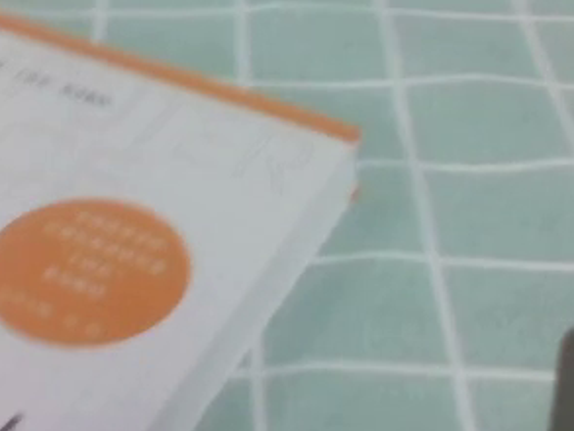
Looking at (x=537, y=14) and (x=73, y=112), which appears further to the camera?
(x=537, y=14)

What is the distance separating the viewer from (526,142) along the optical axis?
0.354 metres

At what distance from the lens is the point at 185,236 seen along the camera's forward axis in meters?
0.289

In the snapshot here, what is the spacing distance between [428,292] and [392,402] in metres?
0.038

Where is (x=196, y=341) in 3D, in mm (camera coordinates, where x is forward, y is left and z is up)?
(264, 20, -28)

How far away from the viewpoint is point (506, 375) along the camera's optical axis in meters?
0.286

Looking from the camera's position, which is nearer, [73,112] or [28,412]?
[28,412]

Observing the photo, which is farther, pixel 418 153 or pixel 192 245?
pixel 418 153

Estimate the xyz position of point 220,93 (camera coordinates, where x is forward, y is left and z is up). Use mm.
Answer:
(335, 19, 35)

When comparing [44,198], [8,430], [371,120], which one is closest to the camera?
[8,430]

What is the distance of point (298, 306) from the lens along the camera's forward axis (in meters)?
0.297

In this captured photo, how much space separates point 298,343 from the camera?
0.287 m

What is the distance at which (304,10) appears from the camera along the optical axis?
1.304 feet

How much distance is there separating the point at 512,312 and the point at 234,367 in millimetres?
73

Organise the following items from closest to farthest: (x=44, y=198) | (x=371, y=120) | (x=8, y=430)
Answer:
(x=8, y=430) < (x=44, y=198) < (x=371, y=120)

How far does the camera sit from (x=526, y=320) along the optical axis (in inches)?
11.82

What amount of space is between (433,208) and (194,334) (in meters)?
0.092

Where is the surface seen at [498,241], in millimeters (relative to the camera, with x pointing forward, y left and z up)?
(321, -55, -7)

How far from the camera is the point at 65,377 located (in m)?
0.253

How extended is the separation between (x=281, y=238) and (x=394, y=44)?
119 mm

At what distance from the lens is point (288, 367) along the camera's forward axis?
0.925 ft

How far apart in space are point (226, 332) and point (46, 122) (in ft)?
0.291
